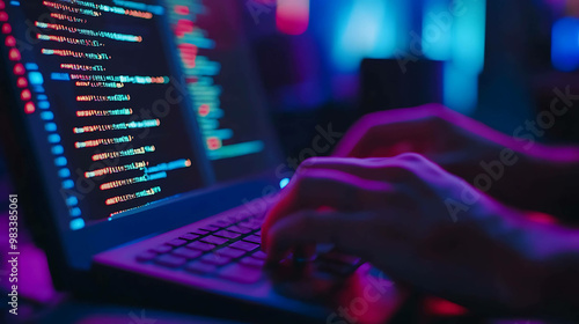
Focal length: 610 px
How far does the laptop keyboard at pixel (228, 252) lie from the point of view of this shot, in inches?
21.1 in.

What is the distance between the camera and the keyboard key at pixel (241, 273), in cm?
49.3 cm.

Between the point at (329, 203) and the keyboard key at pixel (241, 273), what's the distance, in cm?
9.4 cm.

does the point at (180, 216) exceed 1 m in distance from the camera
No.

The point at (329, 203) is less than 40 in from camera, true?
Yes.

